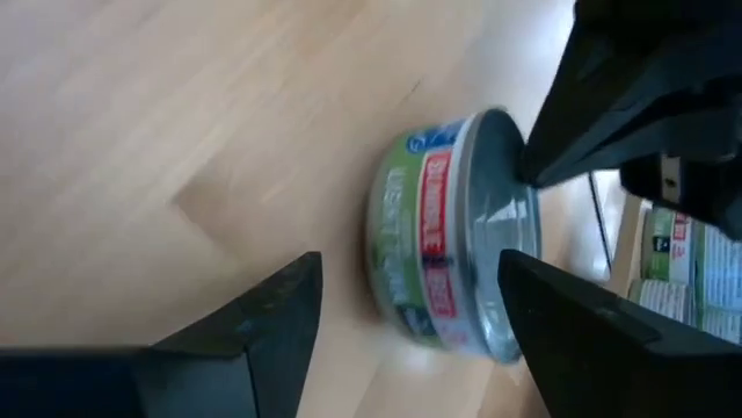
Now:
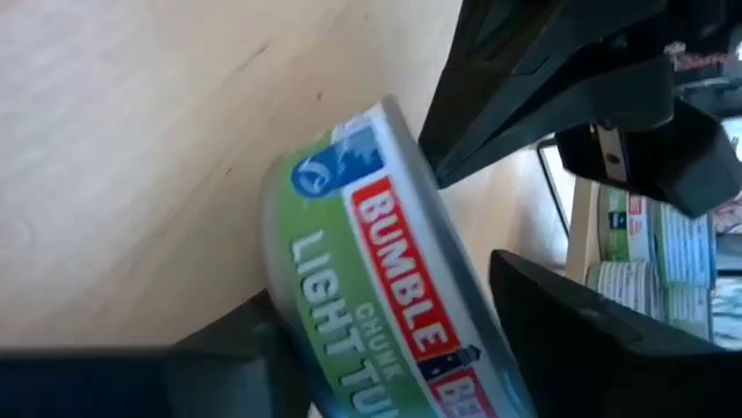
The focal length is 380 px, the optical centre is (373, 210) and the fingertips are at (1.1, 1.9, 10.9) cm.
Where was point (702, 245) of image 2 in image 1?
[740, 273]
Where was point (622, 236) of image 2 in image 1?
[664, 258]
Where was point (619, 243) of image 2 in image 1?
[661, 264]
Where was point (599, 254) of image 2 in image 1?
[640, 273]
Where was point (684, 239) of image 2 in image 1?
[724, 266]
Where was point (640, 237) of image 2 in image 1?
[682, 261]
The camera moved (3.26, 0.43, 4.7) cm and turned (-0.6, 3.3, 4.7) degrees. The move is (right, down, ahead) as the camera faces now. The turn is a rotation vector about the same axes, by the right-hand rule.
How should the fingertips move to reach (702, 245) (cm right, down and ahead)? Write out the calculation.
Same point in image 1: (740, 273)
Lens distortion: small, but the shift is too small to rely on once the turn is undone
Depth by eye ≈ 25.1 cm
Right of the camera ≈ 22.1 cm
Down from the camera ≈ 2.4 cm
From the fingertips = (right, down, depth) − fingertips = (22.1, 2.4, 25.1) − (1.1, 1.9, 10.9) = (21.0, 0.5, 14.2) cm
Between the fingers? no
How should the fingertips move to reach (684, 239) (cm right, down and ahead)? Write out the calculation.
Same point in image 1: (724, 266)
Lens distortion: small
With the camera's turn undone = (724, 266) rotated by (0.6, -3.3, -4.7) degrees = (688, 233)
Shift in y = 233 − 239 = -6 px, too small to triangulate
Depth by eye ≈ 25.5 cm
Right of the camera ≈ 21.2 cm
Down from the camera ≈ 2.0 cm
From the fingertips = (right, down, depth) − fingertips = (21.2, 2.0, 25.5) − (1.1, 1.9, 10.9) = (20.1, 0.1, 14.6) cm
Between the fingers? no
